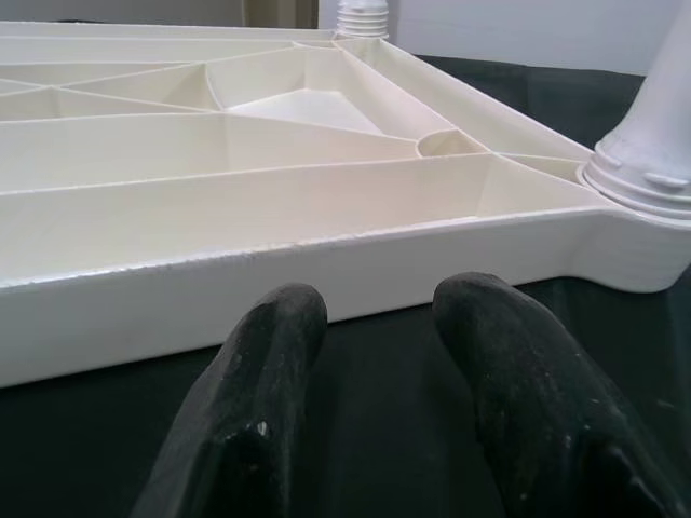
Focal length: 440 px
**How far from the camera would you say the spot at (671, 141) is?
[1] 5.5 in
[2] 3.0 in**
[1]

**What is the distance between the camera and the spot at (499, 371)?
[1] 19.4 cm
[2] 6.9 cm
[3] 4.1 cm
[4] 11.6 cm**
[2]

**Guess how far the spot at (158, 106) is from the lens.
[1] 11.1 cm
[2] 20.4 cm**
[2]

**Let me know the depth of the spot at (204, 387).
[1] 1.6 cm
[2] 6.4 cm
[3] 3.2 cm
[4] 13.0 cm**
[2]

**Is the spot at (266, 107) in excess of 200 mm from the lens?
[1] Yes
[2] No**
[1]

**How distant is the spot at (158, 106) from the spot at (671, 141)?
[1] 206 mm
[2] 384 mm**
[1]

